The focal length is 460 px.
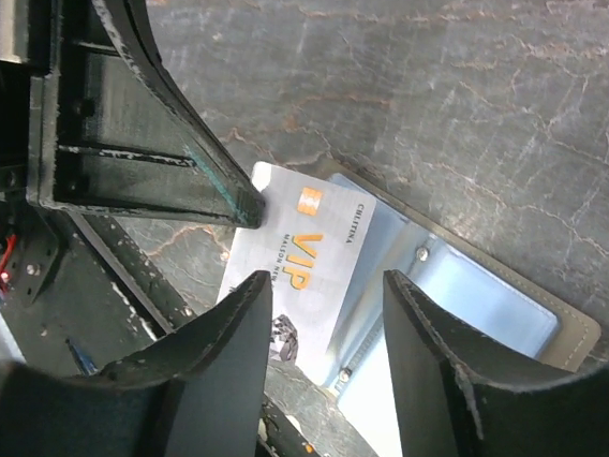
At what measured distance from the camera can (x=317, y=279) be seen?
0.667 feet

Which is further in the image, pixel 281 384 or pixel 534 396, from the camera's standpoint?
pixel 281 384

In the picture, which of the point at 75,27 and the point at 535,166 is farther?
the point at 535,166

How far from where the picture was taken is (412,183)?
232 mm

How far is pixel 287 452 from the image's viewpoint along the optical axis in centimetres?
25.4

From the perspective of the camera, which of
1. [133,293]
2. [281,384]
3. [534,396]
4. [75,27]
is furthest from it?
[133,293]

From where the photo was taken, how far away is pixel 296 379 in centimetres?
25.3

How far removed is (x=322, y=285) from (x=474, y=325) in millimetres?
66

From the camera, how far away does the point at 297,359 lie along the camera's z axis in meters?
0.214

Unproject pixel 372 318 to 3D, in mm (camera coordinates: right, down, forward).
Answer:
(33, 43, 224)

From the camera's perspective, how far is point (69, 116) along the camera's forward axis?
0.177 metres

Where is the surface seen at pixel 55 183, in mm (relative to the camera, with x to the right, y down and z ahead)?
(-93, -17, 178)

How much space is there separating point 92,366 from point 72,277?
0.078 metres

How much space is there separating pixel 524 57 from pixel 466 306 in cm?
11.9

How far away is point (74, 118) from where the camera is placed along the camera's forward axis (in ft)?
0.589

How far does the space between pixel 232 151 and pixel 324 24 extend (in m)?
0.099

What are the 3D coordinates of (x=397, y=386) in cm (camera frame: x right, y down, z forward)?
(2.2, 3.7, 10.7)

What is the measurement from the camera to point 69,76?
17.3 centimetres

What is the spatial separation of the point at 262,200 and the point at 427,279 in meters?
0.083

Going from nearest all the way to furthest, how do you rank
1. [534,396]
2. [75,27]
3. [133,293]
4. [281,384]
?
[534,396] < [75,27] < [281,384] < [133,293]

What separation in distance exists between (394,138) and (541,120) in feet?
0.236

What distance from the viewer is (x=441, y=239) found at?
214 mm

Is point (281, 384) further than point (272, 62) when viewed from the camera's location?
No
